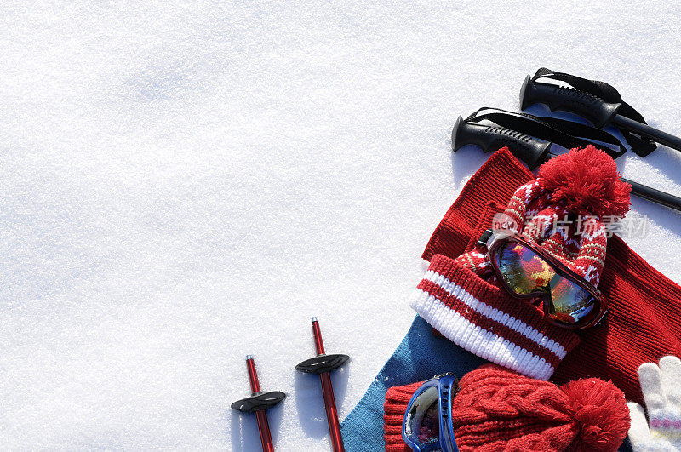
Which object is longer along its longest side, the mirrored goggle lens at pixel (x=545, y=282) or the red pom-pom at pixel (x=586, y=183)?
mirrored goggle lens
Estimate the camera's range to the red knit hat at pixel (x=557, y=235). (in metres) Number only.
1.104
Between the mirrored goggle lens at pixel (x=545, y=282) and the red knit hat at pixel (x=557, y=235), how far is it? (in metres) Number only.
0.062
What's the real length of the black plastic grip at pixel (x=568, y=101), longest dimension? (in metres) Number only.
0.130
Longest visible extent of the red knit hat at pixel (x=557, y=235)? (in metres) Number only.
0.294
